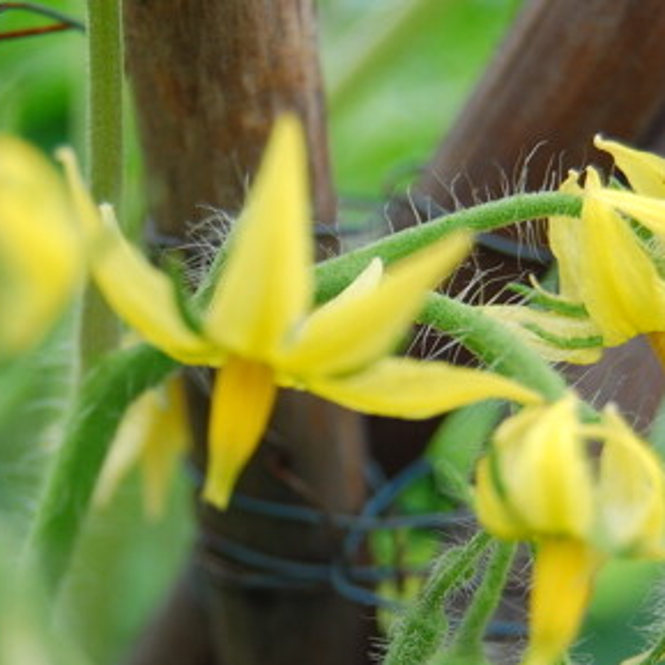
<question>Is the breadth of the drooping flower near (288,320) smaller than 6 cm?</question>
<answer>Yes</answer>
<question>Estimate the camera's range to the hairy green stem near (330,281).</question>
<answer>17.3 cm</answer>
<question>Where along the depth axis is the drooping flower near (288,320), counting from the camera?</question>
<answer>15.3 cm</answer>
